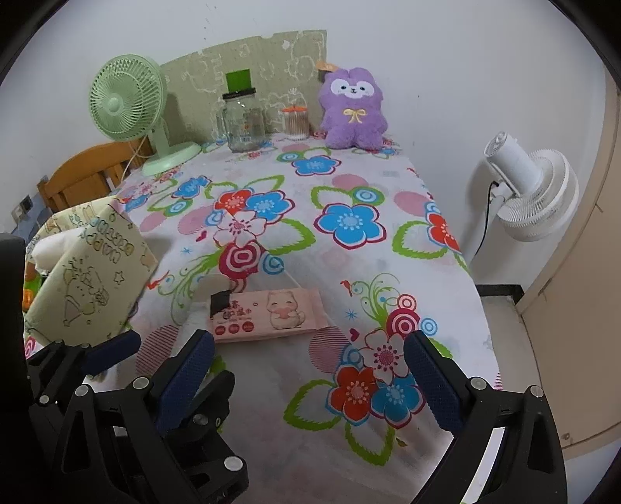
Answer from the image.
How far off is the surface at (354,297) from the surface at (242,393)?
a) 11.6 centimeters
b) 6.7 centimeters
a
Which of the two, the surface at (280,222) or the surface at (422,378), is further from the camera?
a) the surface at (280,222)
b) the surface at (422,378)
a
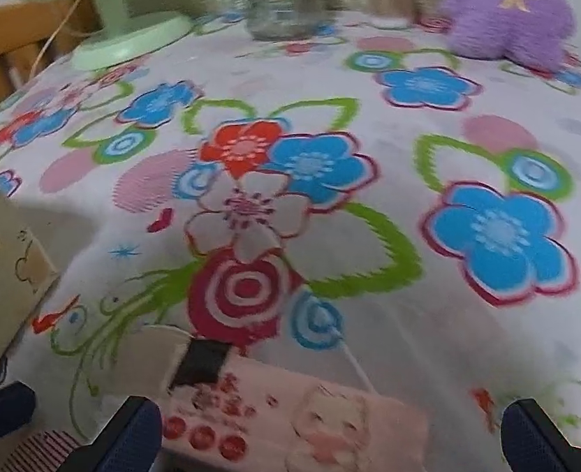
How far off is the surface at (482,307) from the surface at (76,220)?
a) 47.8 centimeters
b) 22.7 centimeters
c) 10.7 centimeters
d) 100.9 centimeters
b
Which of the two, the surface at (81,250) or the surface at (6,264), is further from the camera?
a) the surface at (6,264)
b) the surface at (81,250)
b
